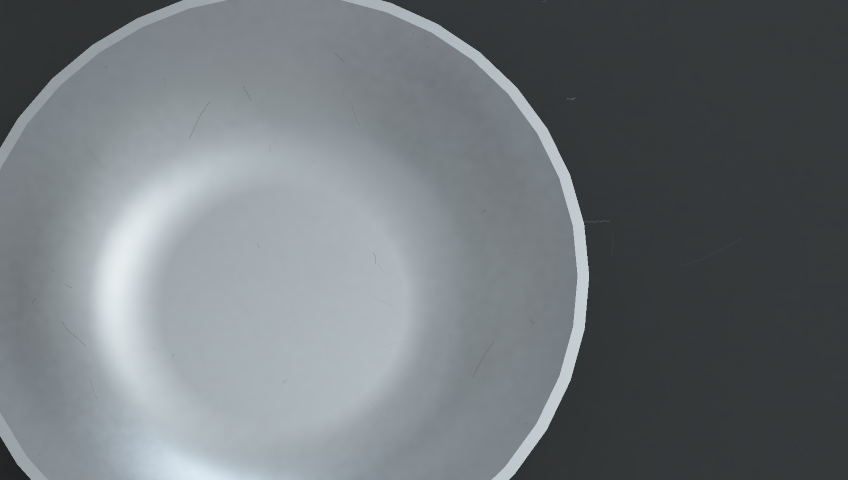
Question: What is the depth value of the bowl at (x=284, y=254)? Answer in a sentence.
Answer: I'd estimate 0.510 metres.

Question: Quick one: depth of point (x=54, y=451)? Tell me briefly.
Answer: 0.471 metres, roughly.

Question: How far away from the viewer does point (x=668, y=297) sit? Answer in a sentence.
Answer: Its depth is about 0.510 metres.

